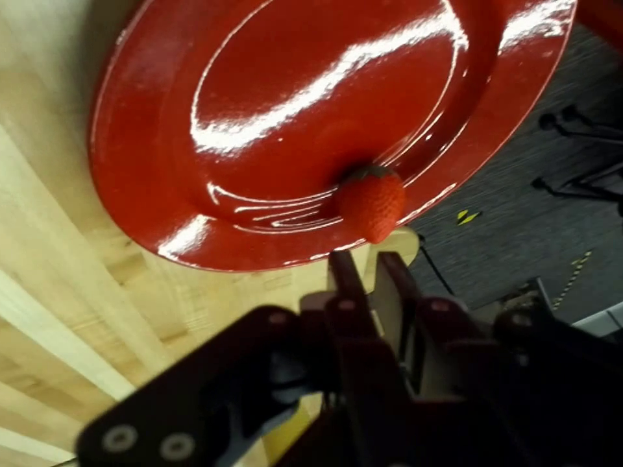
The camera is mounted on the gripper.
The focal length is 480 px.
the spot at pixel <174, 177> observed depth (centimetres):
24
camera range to the spot at pixel <170, 161> (centimetres):
24
the spot at pixel <423, 307> camera distance (centimetres):
13
